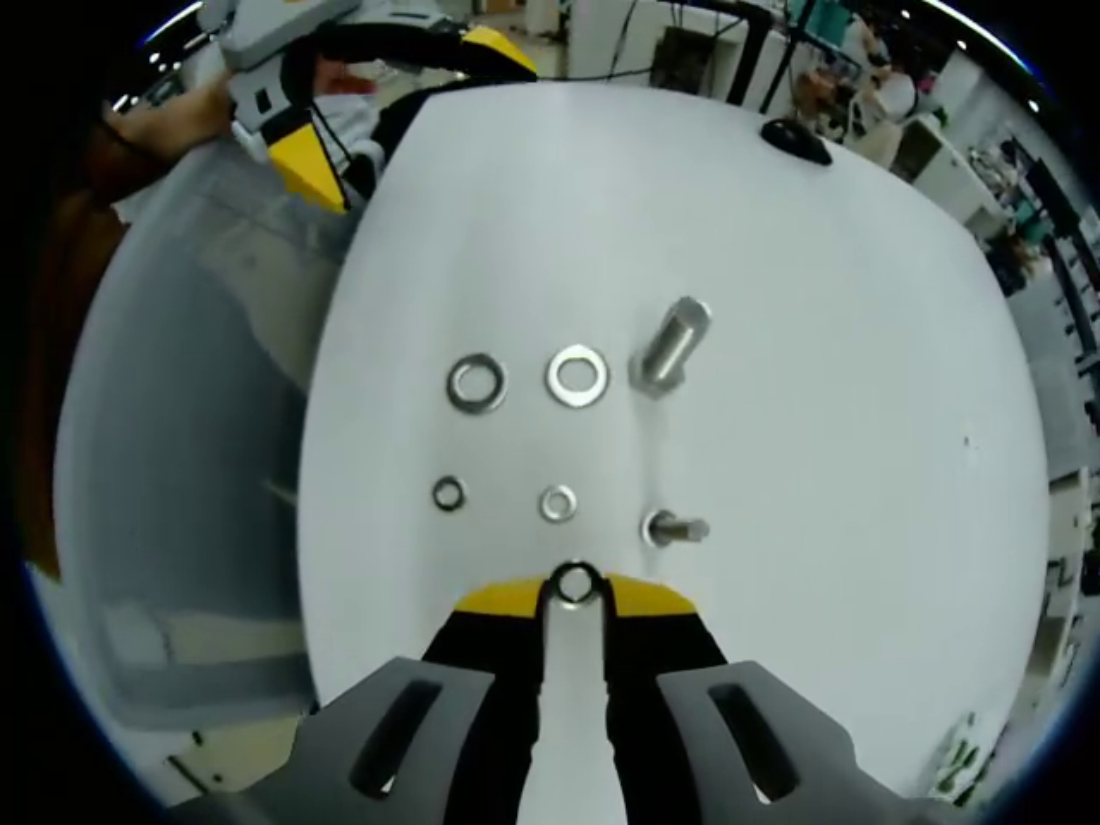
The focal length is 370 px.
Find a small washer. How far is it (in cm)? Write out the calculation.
Location: (574, 399)
Edges: (556, 354), (599, 398)
Span in pixels = sqrt((599 - 556)^2 + (398 - 354)^2) = 62 px
True span ≈ 3.5 cm
Depth = focal length * true span / span in pixels = 370 * 3.5 / 62 = 20.9 cm
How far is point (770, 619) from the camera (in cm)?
16.5
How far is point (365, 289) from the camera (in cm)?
21.8
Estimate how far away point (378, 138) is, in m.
0.490
